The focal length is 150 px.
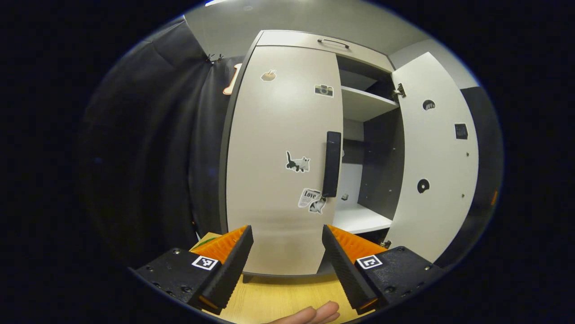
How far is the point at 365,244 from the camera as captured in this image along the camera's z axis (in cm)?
8.9

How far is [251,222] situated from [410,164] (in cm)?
45.9

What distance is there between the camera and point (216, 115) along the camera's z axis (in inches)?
26.73

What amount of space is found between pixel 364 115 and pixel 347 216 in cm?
44.5

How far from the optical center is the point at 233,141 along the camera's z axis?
0.282 metres

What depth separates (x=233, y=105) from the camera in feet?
0.906

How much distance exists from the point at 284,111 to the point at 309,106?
2.28 inches

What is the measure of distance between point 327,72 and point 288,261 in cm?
58.8

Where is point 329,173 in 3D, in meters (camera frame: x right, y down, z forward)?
(0.080, 0.020, 0.263)

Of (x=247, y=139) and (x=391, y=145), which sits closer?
(x=247, y=139)

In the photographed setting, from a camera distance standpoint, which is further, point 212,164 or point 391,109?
point 212,164

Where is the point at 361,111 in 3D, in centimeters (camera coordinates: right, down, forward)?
(28.2, -22.8, 46.0)

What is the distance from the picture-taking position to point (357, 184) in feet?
1.969

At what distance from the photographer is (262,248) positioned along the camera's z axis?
303 millimetres

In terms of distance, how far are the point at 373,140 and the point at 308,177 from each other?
401mm

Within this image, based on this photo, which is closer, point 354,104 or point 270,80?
point 270,80

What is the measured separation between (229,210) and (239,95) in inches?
11.73

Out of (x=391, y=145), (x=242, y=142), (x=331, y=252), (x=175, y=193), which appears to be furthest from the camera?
(x=175, y=193)

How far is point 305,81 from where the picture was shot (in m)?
0.290

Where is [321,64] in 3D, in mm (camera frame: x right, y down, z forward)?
(94, -310, 294)

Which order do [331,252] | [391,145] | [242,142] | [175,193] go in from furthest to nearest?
[175,193] → [391,145] → [242,142] → [331,252]

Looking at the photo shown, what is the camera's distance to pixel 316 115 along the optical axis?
0.293 metres

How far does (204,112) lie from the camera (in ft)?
2.203
